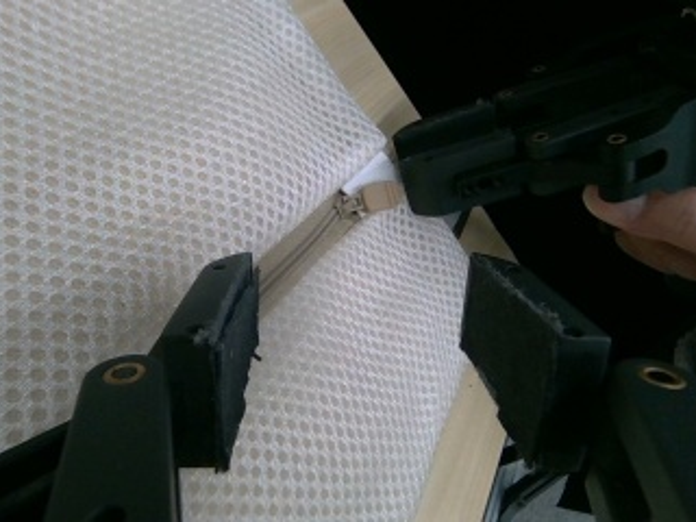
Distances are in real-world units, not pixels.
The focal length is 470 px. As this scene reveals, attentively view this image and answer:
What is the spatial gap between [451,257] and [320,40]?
0.353ft

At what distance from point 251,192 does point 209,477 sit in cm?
8.0

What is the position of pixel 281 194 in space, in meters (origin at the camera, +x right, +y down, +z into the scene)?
(-0.022, -0.021, 0.151)

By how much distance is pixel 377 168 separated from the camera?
7.43 inches

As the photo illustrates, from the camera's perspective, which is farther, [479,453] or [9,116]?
[479,453]

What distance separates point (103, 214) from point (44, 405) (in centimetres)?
4.6

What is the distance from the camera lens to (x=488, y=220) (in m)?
0.25

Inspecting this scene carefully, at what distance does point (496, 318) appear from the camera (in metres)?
0.09

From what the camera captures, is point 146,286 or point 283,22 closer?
point 146,286

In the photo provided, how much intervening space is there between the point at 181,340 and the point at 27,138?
7.6 centimetres

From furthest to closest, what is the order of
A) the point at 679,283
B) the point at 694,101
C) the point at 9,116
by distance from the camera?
the point at 679,283 > the point at 694,101 > the point at 9,116

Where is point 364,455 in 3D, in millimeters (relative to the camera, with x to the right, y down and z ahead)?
(5, 62, 151)

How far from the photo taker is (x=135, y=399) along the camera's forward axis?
0.198 feet

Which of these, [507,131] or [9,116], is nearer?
[9,116]

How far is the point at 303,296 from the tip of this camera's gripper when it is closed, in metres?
0.04

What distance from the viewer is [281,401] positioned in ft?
0.44

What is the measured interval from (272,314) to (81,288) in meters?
0.05

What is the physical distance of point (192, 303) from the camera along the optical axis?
0.08 metres

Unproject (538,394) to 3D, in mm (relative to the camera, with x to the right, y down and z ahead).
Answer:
(29, 21, 75)

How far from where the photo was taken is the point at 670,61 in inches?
6.46

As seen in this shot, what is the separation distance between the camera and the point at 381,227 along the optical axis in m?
0.18

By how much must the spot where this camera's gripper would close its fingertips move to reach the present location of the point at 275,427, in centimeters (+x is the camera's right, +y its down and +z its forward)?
(-2.3, 3.9, 1.8)

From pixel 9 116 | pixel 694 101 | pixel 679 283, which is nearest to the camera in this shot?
pixel 9 116

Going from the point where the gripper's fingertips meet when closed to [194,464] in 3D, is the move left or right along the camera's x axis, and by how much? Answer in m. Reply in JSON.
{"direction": "left", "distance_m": 0.026}

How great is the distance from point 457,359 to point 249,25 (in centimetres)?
15.0

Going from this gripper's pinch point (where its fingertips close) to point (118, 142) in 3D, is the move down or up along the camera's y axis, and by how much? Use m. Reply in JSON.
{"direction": "up", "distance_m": 0.039}

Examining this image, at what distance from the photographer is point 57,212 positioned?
107 mm
